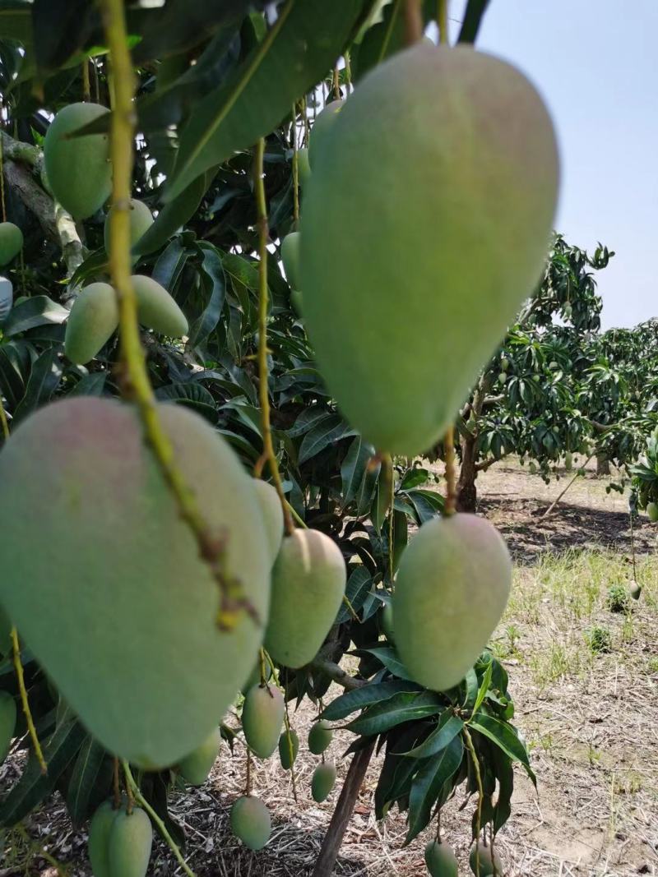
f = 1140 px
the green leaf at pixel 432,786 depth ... 116.7 centimeters
